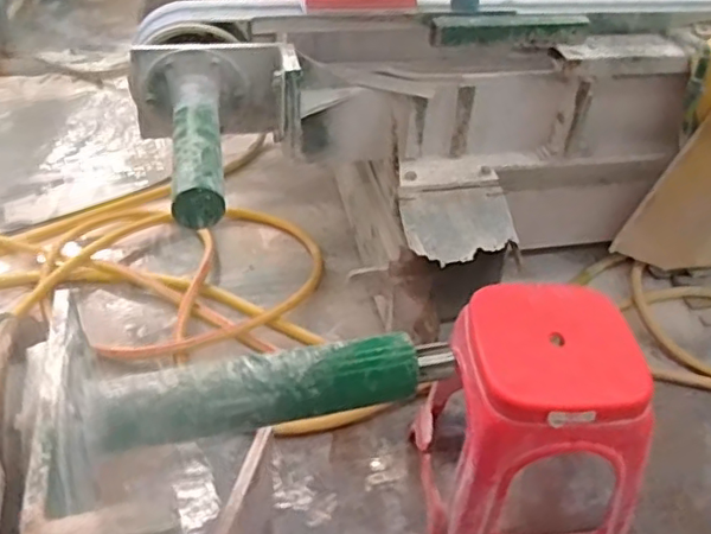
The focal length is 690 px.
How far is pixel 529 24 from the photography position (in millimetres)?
1494

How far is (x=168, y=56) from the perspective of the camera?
1370 millimetres

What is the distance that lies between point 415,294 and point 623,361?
0.571 metres

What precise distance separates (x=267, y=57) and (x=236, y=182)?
101.0 centimetres

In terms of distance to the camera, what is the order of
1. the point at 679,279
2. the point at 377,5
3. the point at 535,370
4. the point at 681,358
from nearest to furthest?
1. the point at 535,370
2. the point at 377,5
3. the point at 681,358
4. the point at 679,279

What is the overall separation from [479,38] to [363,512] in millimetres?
1036

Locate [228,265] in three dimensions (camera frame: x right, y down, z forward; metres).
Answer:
(-0.367, -0.013, 2.020)

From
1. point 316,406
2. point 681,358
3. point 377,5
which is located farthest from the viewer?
point 681,358

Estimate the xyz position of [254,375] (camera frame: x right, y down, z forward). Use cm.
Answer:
(-12.3, 12.8, 87.3)

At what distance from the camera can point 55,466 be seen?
29.10 inches

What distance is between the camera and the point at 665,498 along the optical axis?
151.1 cm

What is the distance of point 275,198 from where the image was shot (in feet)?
7.768

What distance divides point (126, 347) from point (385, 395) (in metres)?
0.985

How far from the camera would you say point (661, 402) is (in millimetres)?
1661

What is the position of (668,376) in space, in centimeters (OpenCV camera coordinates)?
(78.6, 26.8, 174.4)

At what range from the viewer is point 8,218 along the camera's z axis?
2112 millimetres

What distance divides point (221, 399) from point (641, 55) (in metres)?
1.234

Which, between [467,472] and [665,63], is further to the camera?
[665,63]

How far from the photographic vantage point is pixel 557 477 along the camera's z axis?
1.528m

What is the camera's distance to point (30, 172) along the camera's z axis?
7.591ft

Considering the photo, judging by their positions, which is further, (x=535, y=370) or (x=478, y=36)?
(x=478, y=36)

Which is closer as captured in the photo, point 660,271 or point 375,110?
point 375,110

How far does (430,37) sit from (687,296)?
1089mm
